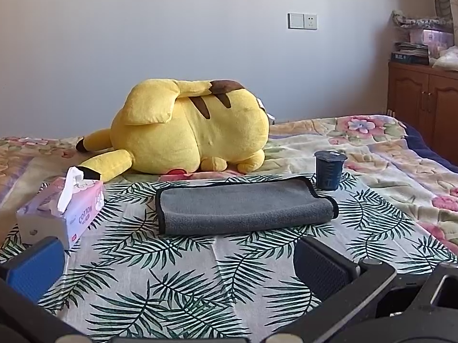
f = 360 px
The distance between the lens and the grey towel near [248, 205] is 0.591 metres.
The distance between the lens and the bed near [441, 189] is 0.679 metres.
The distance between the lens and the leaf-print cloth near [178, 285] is 0.412 metres.
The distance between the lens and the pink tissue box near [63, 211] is 0.476 metres.
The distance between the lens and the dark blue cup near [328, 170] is 0.657 metres.
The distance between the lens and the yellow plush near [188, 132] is 0.824 metres.
